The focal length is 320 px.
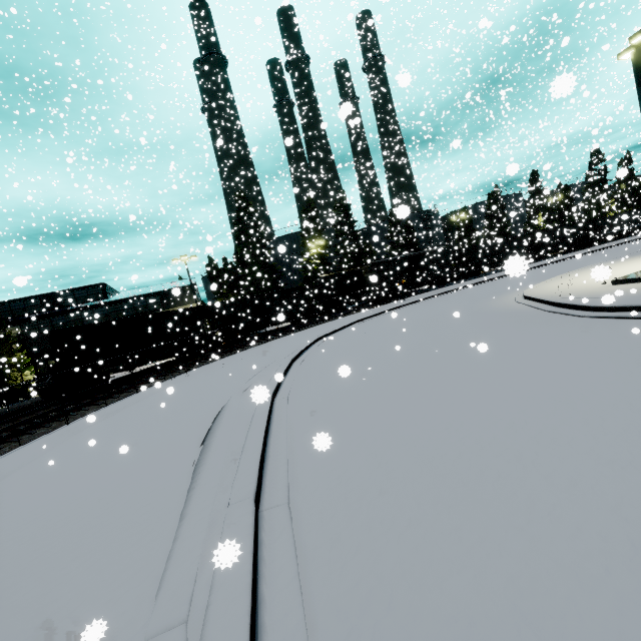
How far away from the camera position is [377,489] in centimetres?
410

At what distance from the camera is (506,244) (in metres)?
43.8

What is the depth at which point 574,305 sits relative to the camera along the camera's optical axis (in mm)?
11031

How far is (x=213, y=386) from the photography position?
490 inches

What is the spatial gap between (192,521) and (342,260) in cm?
4644

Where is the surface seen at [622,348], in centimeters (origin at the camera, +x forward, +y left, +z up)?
(677, -638, -58)

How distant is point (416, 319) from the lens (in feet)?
62.3

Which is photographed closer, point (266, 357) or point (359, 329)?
point (266, 357)

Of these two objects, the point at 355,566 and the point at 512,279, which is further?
the point at 512,279

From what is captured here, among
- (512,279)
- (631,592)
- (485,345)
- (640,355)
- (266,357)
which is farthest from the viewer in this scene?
(512,279)

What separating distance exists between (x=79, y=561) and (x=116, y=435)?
5.81 meters

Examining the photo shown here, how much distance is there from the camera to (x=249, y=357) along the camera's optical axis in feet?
61.5

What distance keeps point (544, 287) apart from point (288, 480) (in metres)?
18.0

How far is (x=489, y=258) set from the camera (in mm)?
42781

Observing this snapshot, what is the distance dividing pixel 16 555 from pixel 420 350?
33.9 ft

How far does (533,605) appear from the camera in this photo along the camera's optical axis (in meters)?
2.33

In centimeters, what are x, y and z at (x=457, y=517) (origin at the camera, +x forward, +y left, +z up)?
(331, -141, -203)

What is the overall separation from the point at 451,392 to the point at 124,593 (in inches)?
235

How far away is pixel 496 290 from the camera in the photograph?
2384cm

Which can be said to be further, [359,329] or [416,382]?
[359,329]

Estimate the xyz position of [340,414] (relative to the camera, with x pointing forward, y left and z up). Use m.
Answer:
(6.98, -0.43, -2.04)

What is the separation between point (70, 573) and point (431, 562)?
384 cm

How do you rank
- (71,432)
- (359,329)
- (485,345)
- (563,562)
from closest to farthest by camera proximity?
(563,562), (485,345), (71,432), (359,329)
